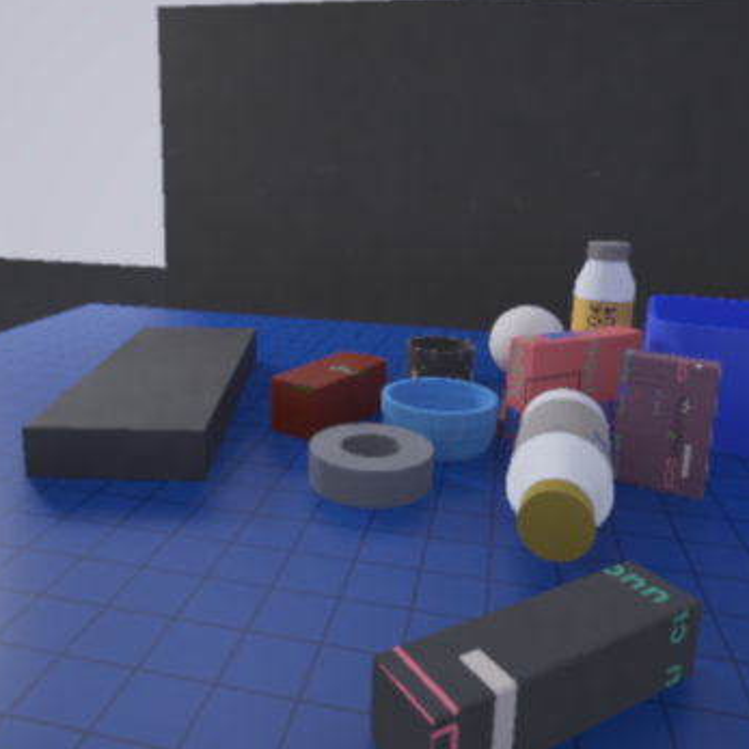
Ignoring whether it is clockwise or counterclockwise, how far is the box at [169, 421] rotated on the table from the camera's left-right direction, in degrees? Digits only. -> 87
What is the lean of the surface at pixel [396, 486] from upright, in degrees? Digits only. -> 0
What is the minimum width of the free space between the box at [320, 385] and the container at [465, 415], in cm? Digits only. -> 2.0
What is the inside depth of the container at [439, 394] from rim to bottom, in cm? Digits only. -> 2.2
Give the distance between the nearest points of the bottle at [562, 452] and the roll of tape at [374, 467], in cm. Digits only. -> 4.0
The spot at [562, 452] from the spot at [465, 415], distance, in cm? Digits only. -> 9.0
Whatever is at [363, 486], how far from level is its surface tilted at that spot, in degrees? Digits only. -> 90
